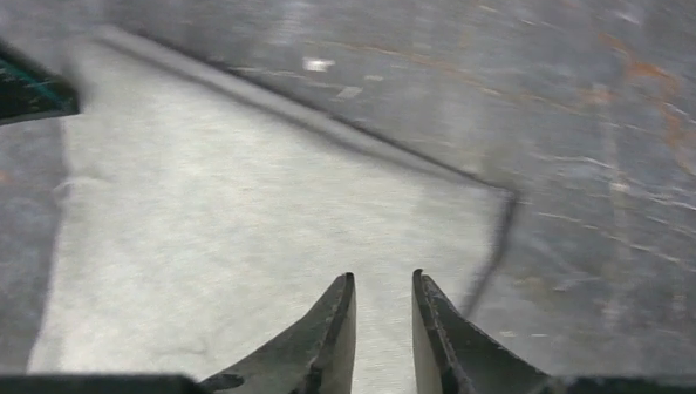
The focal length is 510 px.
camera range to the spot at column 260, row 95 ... 256 mm
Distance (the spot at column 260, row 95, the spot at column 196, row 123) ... 45 mm
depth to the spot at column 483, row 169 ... 196 mm
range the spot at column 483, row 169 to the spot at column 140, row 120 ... 204 mm
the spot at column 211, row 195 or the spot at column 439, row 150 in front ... the spot at column 439, row 150
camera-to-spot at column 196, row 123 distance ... 278 mm
